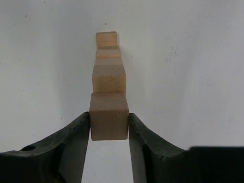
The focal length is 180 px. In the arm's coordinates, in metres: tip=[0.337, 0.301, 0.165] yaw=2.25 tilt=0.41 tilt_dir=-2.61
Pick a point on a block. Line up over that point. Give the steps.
Block: at (109, 109)
Going straight down, the gripper lands at: (108, 115)
Offset right in the picture ≈ 0.000 m
Offset up in the picture ≈ 0.013 m
Picture right, in the arm's axes = (cos(yaw), sin(yaw)) = (cos(2.25), sin(2.25)) = (-0.628, 0.778)
Picture up, in the arm's axes = (-sin(yaw), cos(yaw)) = (-0.778, -0.628)
Move = offset right × picture right + offset up × picture up = 0.000 × (-0.628, 0.778) + 0.013 × (-0.778, -0.628) = (-0.010, -0.008) m
Target = tip + move = (0.337, 0.301) + (-0.010, -0.008) = (0.327, 0.293) m
Distance to move = √((-0.010)² + (-0.008)²) = 0.013 m
Lined up before moving (within 0.02 m)? 0.013 < 0.02, so yes
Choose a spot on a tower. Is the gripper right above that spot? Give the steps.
Tower: at (109, 74)
Going straight down, the gripper lands at: (108, 115)
Offset right in the picture ≈ 0.001 m
Offset up in the picture ≈ 0.030 m
Picture right, in the arm's axes = (cos(yaw), sin(yaw)) = (cos(2.25), sin(2.25)) = (-0.628, 0.778)
Picture up, in the arm's axes = (-sin(yaw), cos(yaw)) = (-0.778, -0.628)
Move = offset right × picture right + offset up × picture up = 0.001 × (-0.628, 0.778) + 0.030 × (-0.778, -0.628) = (-0.024, -0.018) m
Target = tip + move = (0.337, 0.301) + (-0.024, -0.018) = (0.313, 0.283) m
Distance to move = √((-0.024)² + (-0.018)²) = 0.030 m
Lined up (within 0.02 m)? 0.030 ≥ 0.02, so no
